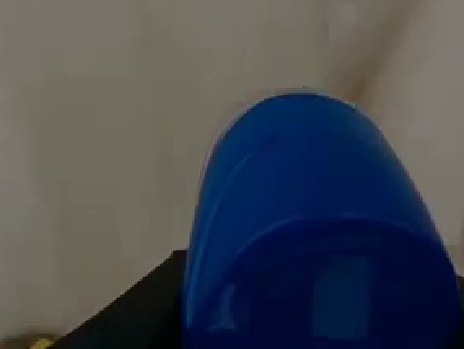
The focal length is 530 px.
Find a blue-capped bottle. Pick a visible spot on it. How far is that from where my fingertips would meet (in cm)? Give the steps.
Where the fingertips would meet: pixel (303, 282), depth ≈ 11.0 cm
Blue-capped bottle: pixel (316, 268), depth ≈ 7.3 cm
Ahead = object depth - fingertip depth = 7.3 - 11.0 = -3.7 cm
Right of the fingertips ≈ -0.1 cm
Down from the fingertips ≈ -0.8 cm
Straight-line distance = sqrt(ahead^2 + right^2 + down^2) = sqrt((-3.7)^2 + (-0.1)^2 + (-0.8)^2) = 3.8 cm
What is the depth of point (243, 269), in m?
0.074
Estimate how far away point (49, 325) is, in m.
0.230
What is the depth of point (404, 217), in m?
0.076
